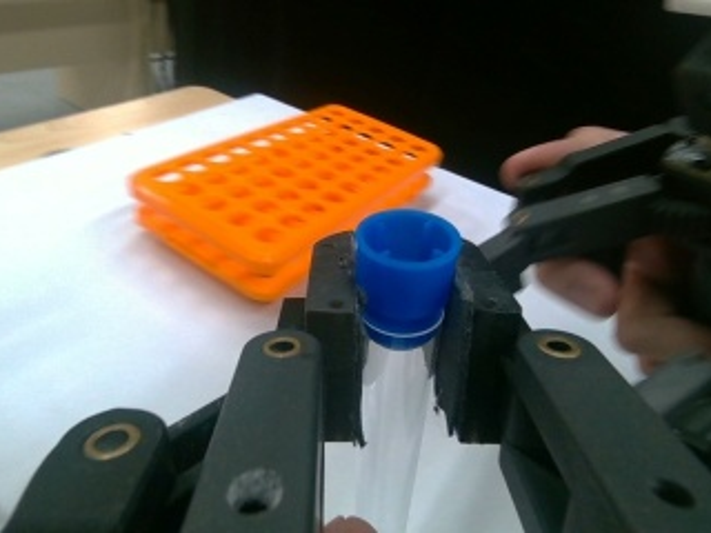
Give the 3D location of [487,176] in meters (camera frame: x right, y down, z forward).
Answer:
(0.296, -0.202, 1.093)

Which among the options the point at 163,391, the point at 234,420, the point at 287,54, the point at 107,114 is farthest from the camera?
the point at 287,54

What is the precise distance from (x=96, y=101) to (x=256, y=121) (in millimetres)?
1665

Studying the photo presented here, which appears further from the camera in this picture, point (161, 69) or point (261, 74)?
point (161, 69)

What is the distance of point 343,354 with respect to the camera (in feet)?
0.271

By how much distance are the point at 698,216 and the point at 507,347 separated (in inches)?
4.18

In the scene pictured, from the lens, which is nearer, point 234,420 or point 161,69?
point 234,420

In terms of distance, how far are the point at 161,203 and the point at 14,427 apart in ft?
0.473

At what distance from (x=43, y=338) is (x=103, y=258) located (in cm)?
7.3

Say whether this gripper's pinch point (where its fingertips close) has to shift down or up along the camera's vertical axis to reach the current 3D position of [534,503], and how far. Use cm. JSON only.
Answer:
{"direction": "down", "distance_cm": 3.3}

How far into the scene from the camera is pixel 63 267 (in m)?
0.297

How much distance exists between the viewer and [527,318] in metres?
0.344

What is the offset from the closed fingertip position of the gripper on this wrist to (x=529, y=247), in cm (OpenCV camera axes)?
(5.5, -0.9, 6.1)

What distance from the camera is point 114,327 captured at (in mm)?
267

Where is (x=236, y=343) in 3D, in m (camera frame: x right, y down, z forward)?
(-0.069, 0.044, 0.277)

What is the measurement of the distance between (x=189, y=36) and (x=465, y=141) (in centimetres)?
81.0

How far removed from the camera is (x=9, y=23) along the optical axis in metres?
1.302

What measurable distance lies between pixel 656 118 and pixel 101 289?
951 mm

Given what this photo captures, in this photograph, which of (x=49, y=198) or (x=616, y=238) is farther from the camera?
(x=49, y=198)

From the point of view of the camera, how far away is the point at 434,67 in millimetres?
1072

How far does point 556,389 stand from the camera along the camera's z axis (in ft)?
0.215

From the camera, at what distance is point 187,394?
24.4 centimetres

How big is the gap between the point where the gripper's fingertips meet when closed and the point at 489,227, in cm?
34.5

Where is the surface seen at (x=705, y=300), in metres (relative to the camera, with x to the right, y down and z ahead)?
(0.126, 0.012, 0.176)

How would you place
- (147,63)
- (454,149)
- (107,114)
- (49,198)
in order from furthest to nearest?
(147,63) > (454,149) > (107,114) > (49,198)

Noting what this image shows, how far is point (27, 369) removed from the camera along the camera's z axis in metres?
0.235

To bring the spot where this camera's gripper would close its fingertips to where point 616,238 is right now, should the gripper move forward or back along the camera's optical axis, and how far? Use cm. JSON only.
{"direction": "forward", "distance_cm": 5.4}
